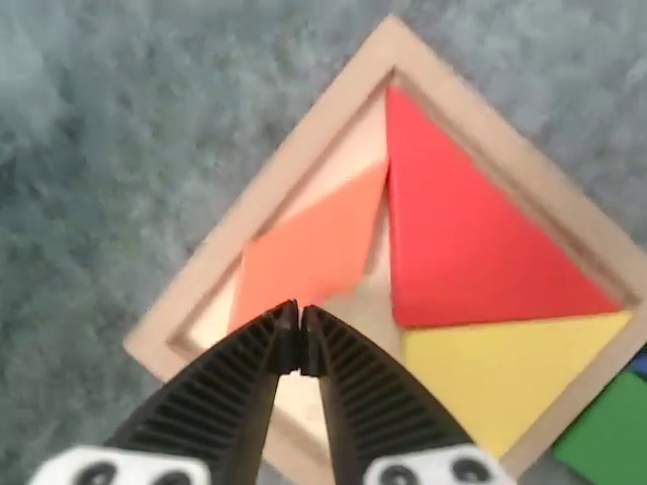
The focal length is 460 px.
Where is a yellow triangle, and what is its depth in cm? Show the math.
Pixel: (501, 374)
Endpoints: (516, 323), (526, 430)
Apparent size = sqrt((526 - 516)^2 + (430 - 323)^2) = 107 px
True size ≈ 3.4 cm
Distance from the camera = focal length * true size / apparent size = 460 * 3.4 / 107 = 14.6 cm
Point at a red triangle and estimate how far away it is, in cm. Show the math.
Pixel: (461, 237)
Endpoints: (394, 309), (505, 196)
Apparent size = sqrt((505 - 394)^2 + (309 - 196)^2) = 158 px
True size ≈ 4.6 cm
Distance from the camera = focal length * true size / apparent size = 460 * 4.6 / 158 = 13.4 cm
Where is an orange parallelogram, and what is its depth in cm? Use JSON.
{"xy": [308, 253], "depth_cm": 13.9}
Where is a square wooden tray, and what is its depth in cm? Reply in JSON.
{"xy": [297, 149], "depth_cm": 13.2}
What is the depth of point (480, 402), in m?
0.14
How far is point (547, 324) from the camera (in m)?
0.14
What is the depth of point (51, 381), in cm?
14.6
